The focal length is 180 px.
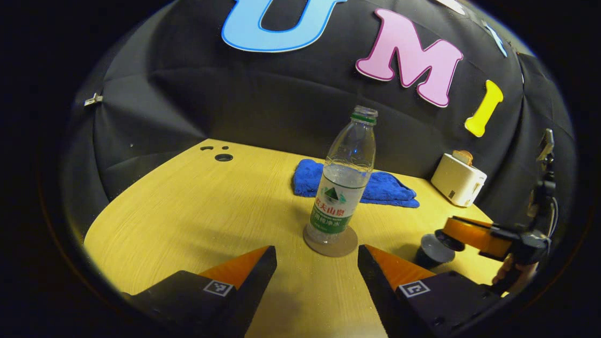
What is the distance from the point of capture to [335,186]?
8.24 inches

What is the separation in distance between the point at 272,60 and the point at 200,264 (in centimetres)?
51.5

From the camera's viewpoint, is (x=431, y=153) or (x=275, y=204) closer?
(x=275, y=204)

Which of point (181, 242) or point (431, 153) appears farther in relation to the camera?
point (431, 153)

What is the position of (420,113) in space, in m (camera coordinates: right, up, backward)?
(0.386, 0.208, -0.425)

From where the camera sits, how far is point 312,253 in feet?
0.819

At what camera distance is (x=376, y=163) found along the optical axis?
22.03 inches

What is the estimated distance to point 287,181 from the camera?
433mm

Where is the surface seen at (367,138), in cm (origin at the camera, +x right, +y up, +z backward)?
(7.7, 4.1, -18.5)

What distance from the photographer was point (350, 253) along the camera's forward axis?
0.257 meters

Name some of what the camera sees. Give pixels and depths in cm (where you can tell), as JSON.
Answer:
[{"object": "round coaster", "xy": [345, 246], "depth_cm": 27.1}, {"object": "dark teacup", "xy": [430, 253]}, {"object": "clear water bottle", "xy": [343, 180]}]

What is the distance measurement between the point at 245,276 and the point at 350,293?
190mm

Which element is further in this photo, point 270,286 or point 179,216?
point 179,216

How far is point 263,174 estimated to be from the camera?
0.445m

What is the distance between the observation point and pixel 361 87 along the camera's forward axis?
39.9cm

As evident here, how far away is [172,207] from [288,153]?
40.7 cm

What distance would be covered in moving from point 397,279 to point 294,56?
50.3 centimetres

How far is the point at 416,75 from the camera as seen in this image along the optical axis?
348 mm
